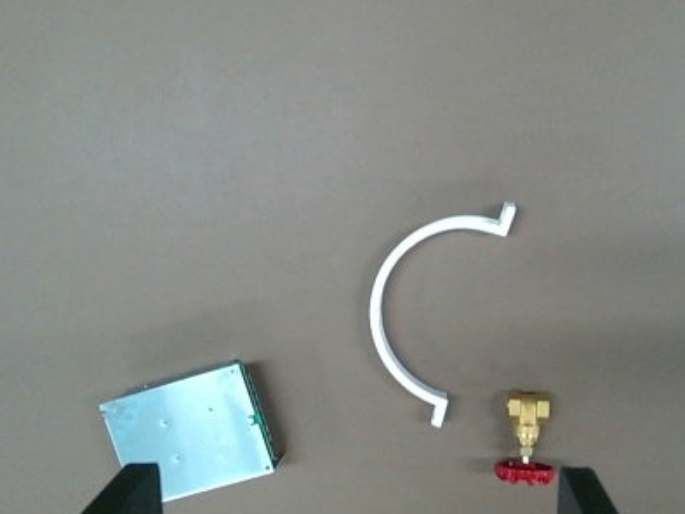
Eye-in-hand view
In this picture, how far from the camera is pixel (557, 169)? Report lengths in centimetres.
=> approx. 55.4cm
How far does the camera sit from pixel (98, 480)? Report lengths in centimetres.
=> approx. 64.5cm
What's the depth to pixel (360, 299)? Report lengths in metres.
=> approx. 0.591m
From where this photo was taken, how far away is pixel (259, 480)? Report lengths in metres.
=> approx. 0.622m
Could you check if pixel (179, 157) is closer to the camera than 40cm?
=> no
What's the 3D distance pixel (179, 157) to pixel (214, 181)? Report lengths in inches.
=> approx. 1.5in
